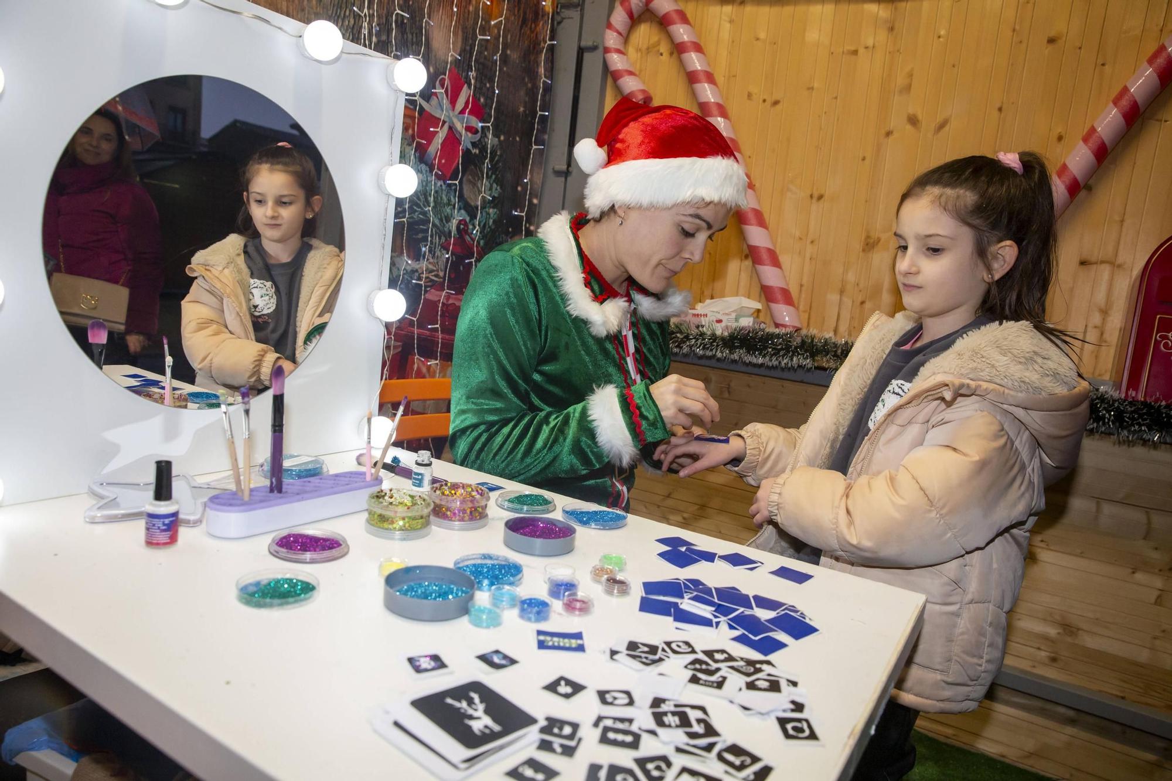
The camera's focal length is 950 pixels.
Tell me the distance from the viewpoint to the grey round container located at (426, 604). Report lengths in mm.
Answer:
915
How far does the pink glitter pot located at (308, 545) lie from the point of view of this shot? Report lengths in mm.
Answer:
1045
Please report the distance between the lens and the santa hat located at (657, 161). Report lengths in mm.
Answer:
1489
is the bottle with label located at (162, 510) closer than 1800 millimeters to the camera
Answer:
Yes.
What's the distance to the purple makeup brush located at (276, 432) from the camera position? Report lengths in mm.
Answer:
1104
